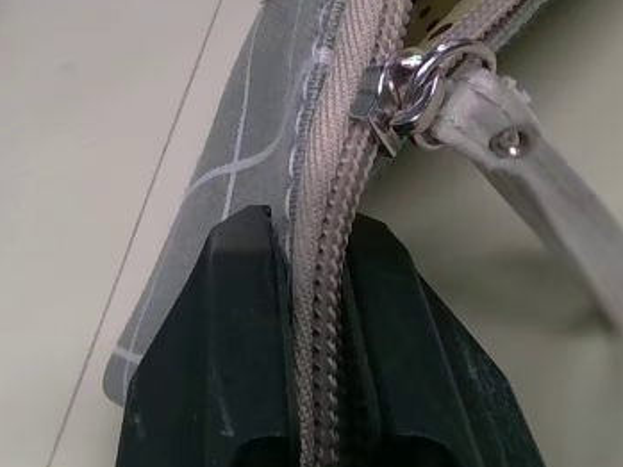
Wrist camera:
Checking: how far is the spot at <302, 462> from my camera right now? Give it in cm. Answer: 7.0cm.
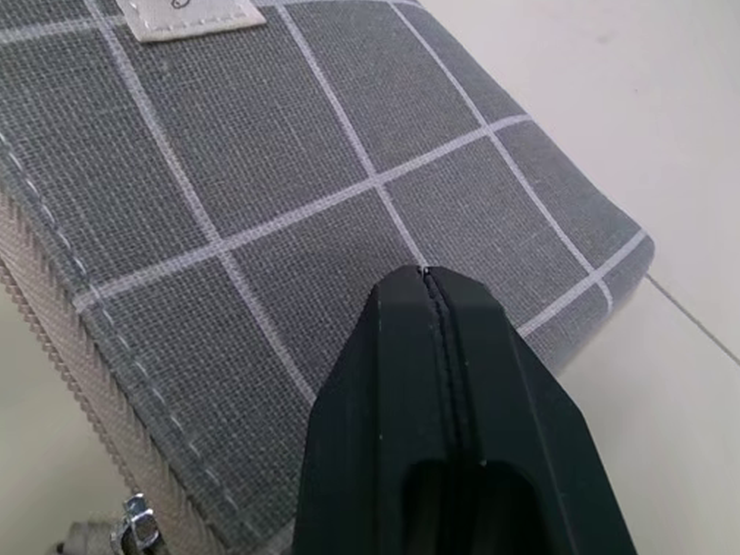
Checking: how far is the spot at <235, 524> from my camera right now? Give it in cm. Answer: 7.5cm.
